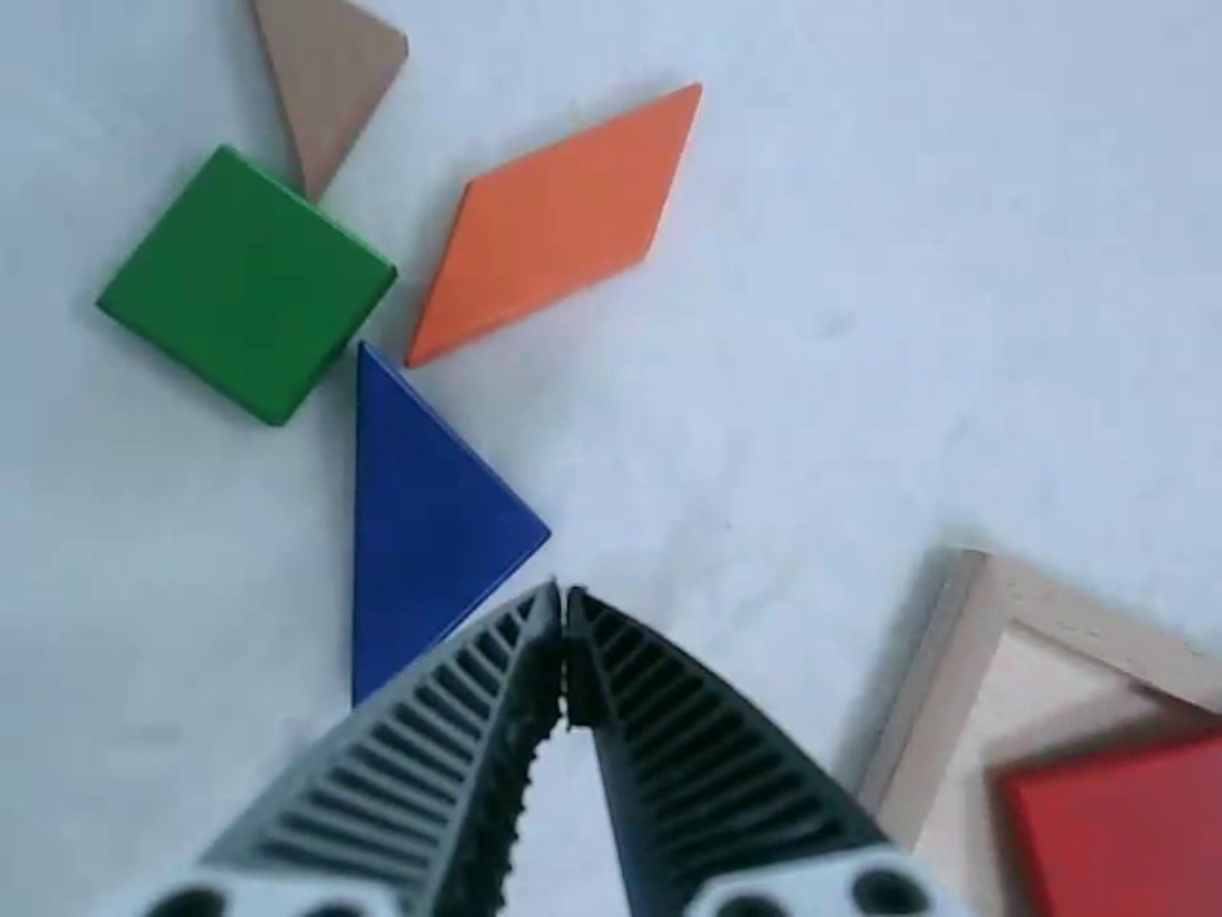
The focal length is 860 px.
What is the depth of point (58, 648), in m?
0.150
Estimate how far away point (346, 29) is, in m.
0.152
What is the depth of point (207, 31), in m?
0.157
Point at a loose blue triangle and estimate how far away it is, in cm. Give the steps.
Pixel: (422, 518)
Opposite edges: (353, 523), (546, 526)
Size in the image = sqrt((546 - 353)**2 + (526 - 523)**2) = 193 px
Physical size ~ 3.3 cm
Depth = focal length * physical size / size in the image = 860 * 3.3 / 193 = 14.7 cm
